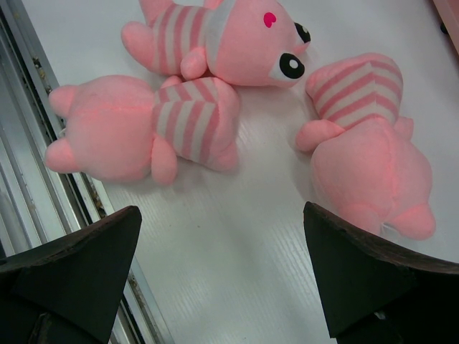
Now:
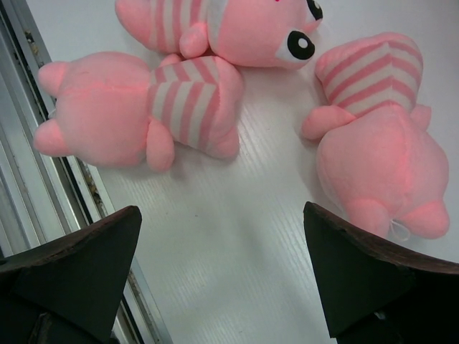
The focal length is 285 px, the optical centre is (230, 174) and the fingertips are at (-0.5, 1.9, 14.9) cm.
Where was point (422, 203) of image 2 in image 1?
[409, 207]
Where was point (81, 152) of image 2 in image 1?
[90, 168]
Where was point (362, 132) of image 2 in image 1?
[351, 143]
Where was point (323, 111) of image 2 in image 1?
[314, 125]
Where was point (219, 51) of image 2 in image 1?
[217, 73]
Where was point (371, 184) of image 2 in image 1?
[362, 190]
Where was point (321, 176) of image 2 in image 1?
[315, 185]
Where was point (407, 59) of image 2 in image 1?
[388, 76]
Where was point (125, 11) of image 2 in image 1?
[130, 38]
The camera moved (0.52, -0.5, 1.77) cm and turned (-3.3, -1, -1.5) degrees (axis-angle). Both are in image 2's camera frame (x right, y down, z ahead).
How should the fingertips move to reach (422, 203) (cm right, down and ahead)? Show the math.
Same point in image 1: (409, 207)
Lens distortion: small
Without the rotation = (409, 207) rotated by (3.3, 1, 1.5) degrees = (414, 195)
Disparity in x = 414 - 422 = -8 px, too small to triangulate
Depth ≈ 22.9 cm
Right of the camera ≈ 15.6 cm
Down from the camera ≈ 2.4 cm
From the fingertips = (right, down, depth) - fingertips = (15.6, 2.4, 22.9) - (-0.5, 1.9, 14.9) = (16.1, 0.5, 8.0) cm
Between the fingers? no
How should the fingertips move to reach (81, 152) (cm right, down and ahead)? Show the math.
Same point in image 1: (90, 168)
Lens distortion: small
Without the rotation = (90, 168) rotated by (3.3, 1, 1.5) degrees = (96, 148)
Disparity in x = 96 - 81 = 15 px
Pixels from centre = 96 - 230 = -134 px
Depth = (focal length · move right - pixels from centre · move ahead) / disparity = (285 · 0.52 - (-134) · 1.77) / 15 = (148.2 - (-237.18)) / 15 = 385.38 / 15 = 25.7 cm
Right of the camera ≈ -13.6 cm
Down from the camera ≈ -2.0 cm
From the fingertips = (right, down, depth) - fingertips = (-13.6, -2.0, 25.7) - (-0.5, 1.9, 14.9) = (-13.1, -3.9, 10.8) cm
Between the fingers? no
